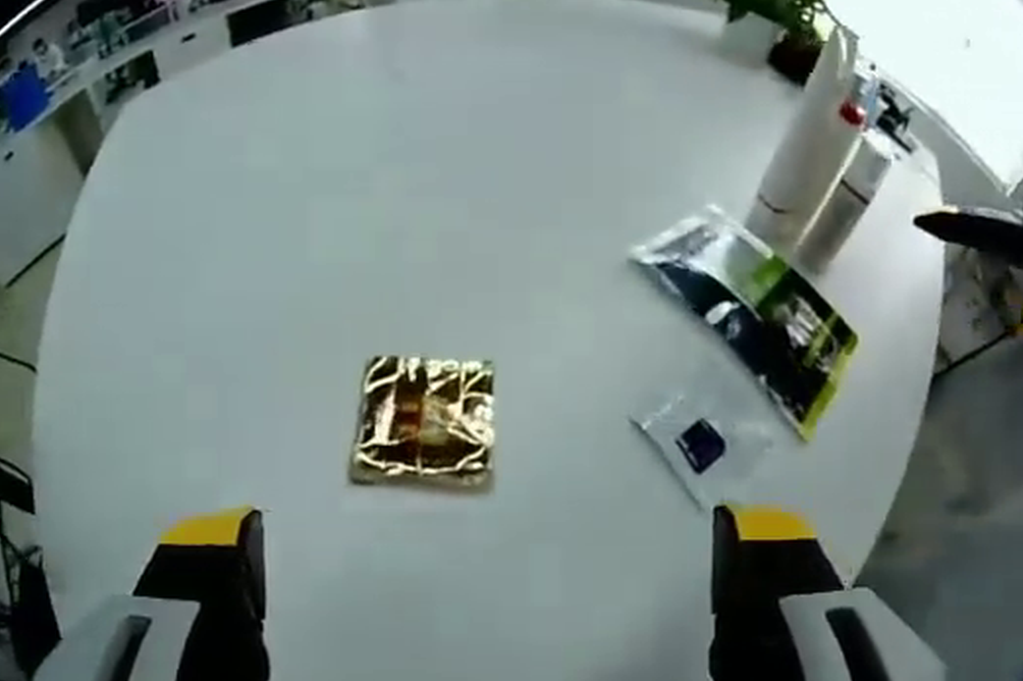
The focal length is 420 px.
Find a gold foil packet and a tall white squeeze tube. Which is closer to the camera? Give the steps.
Gold foil packet: at (425, 420), depth ~ 18.6 cm
Tall white squeeze tube: at (786, 205), depth ~ 23.3 cm
Comparison: 18.6 < 23.3
Closer to the camera: gold foil packet
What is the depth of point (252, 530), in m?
0.082
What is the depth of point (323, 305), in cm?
22.4
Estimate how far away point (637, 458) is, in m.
0.177
